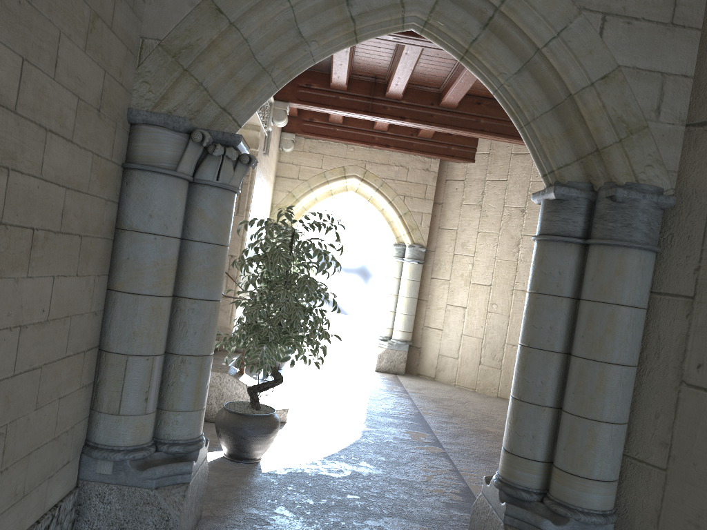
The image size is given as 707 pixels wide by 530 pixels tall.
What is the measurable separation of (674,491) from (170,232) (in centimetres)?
217

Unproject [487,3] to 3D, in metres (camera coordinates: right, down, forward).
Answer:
(0.53, -1.14, 2.41)

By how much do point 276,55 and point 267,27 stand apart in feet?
0.41

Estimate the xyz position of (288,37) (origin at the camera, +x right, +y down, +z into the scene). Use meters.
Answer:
(-0.26, -1.03, 2.46)

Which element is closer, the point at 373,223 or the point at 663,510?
the point at 663,510

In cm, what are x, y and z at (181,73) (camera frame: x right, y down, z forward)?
(-65, -83, 230)

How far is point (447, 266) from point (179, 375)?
6.10 m

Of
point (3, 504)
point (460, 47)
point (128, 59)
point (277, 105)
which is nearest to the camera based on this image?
point (3, 504)

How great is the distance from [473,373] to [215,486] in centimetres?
506

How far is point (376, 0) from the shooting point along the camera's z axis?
8.12 feet

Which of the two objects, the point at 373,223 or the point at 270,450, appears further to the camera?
the point at 373,223

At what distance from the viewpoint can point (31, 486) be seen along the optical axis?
1.91 m

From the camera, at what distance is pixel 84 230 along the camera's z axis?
2.03 metres

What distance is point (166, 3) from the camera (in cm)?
228

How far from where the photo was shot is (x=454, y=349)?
8.04 metres

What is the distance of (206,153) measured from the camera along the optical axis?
2445 millimetres

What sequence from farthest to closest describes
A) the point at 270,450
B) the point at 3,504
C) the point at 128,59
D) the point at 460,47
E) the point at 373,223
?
the point at 373,223
the point at 270,450
the point at 460,47
the point at 128,59
the point at 3,504

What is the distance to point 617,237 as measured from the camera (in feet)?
7.86

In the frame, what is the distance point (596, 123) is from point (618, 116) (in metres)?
0.09

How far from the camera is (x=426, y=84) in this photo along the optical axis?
6.43m

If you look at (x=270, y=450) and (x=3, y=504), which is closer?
(x=3, y=504)

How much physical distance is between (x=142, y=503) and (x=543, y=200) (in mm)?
2047

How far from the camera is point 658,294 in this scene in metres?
2.49
